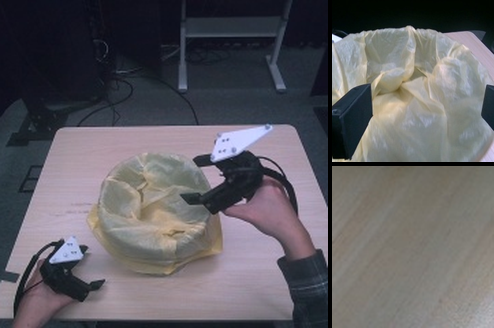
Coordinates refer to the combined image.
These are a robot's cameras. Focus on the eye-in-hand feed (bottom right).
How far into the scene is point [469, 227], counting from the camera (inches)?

Approximately 5.0 inches.

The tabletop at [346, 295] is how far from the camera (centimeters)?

Looks like 10.5 centimeters.

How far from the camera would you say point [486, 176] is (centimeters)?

Depth: 14.0 centimeters.

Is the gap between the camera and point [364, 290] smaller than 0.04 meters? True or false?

False

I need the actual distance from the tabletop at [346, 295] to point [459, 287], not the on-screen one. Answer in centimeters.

It comes to 3.4 centimeters.

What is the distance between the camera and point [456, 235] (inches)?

The camera is 4.9 inches from point [456, 235].

